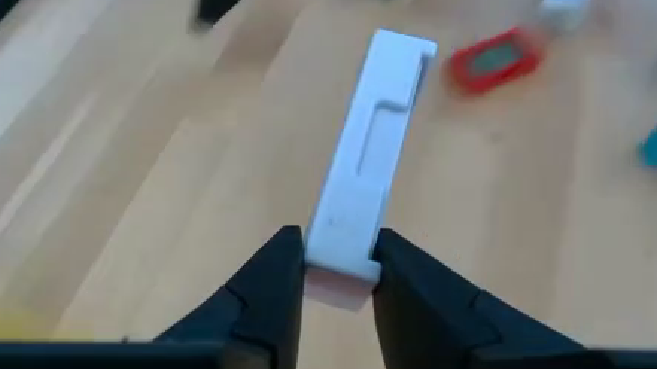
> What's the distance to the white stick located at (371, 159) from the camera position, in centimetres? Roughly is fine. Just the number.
11
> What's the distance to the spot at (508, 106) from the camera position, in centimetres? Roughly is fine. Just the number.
37
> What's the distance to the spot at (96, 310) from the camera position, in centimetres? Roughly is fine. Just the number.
30
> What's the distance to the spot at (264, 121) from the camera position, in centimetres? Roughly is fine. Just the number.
37
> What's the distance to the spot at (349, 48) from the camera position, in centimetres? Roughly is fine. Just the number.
40
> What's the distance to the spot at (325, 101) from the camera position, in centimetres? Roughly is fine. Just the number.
38
